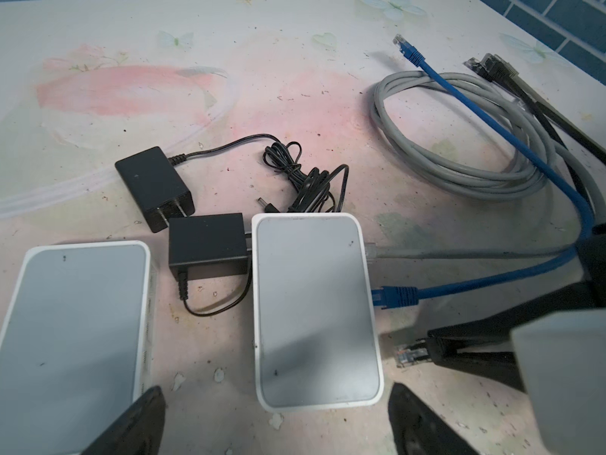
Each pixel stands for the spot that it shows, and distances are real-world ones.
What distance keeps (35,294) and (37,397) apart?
5.1 cm

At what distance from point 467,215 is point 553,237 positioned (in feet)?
0.28

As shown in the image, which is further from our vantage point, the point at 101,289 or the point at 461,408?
the point at 461,408

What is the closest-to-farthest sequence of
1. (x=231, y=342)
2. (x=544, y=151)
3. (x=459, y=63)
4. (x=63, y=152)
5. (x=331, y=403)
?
(x=331, y=403)
(x=231, y=342)
(x=63, y=152)
(x=544, y=151)
(x=459, y=63)

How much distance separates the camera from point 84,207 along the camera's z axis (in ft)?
0.58

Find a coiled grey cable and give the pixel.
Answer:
[452,137]

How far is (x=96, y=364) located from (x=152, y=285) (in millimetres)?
49

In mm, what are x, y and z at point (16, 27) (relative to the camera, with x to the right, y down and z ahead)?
(-320, -209, 267)

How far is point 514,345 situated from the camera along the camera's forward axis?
7.8 cm

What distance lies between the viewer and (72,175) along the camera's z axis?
189 mm

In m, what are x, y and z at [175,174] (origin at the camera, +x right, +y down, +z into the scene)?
(-0.094, -0.035, 0.180)

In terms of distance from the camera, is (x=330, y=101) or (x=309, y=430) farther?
(x=330, y=101)

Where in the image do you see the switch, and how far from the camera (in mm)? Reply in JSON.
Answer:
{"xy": [314, 311], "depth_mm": 146}

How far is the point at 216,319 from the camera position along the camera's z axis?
0.523ft

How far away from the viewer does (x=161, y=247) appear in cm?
17.5

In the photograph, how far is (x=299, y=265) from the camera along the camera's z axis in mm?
152

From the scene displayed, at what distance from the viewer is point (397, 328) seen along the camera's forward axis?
18.4cm

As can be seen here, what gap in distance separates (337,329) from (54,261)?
17.1cm

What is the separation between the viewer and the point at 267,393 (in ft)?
0.41
